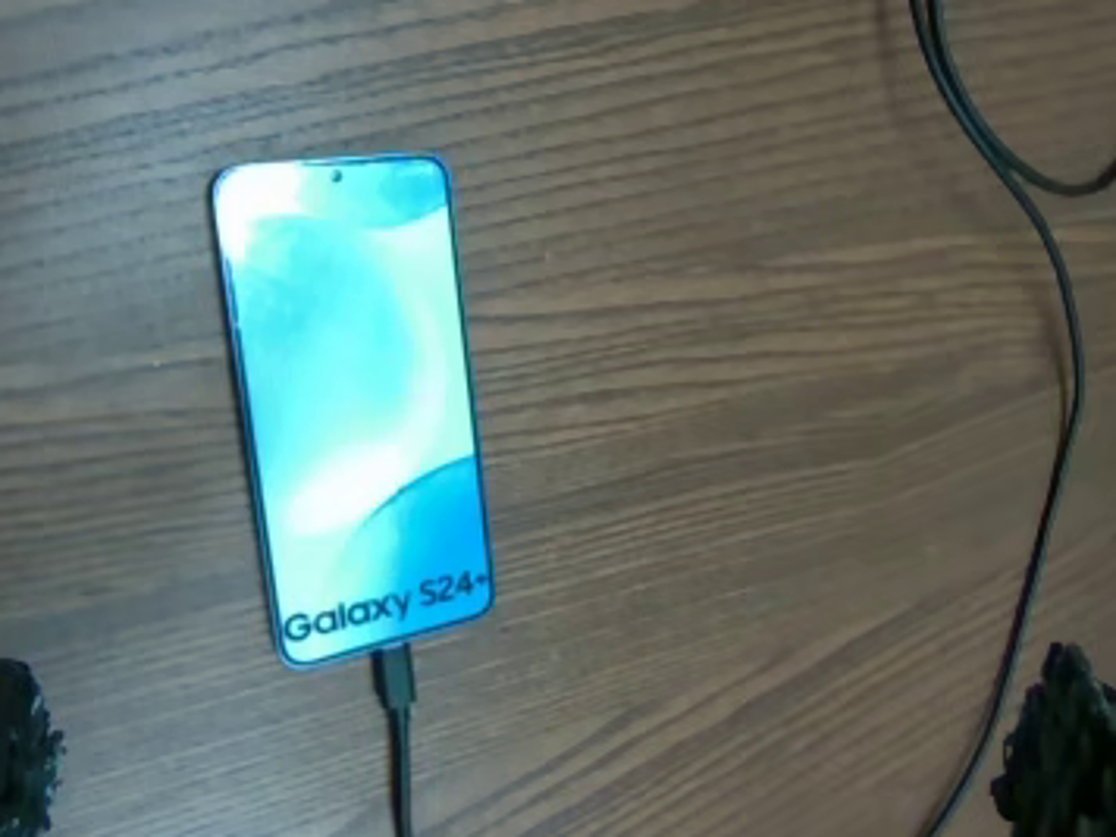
- If this photo were cropped to just its right half, would most of the phone survive the crop?
= no
- To keep the phone in view, which half of the photo should you cover, the left or right?
= right
